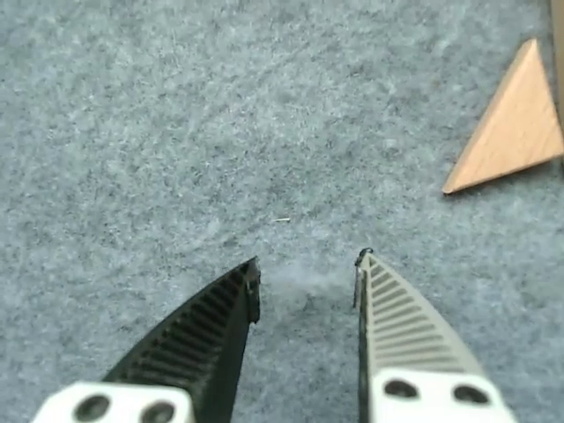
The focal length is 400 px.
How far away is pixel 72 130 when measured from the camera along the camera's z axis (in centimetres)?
14.2

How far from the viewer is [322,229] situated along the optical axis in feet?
0.439

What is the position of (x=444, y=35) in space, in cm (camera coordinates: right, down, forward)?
(4.9, -5.3, 12.0)

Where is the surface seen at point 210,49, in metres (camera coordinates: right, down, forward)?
(-0.023, -0.053, 0.131)

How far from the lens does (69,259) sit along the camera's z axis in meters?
0.150

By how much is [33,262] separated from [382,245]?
13.0 centimetres

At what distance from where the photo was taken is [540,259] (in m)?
0.125

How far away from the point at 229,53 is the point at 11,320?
0.133 m

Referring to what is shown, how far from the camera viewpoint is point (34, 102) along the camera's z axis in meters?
0.143

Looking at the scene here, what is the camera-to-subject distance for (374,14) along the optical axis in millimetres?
122

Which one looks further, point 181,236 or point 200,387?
point 181,236

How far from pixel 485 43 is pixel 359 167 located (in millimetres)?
51

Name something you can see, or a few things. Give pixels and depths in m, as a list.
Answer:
- tan triangle [510,123]: 0.113 m

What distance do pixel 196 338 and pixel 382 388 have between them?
0.043 metres

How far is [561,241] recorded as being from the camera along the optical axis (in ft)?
0.405

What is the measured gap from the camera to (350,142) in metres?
0.129

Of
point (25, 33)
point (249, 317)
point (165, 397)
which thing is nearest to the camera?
point (165, 397)
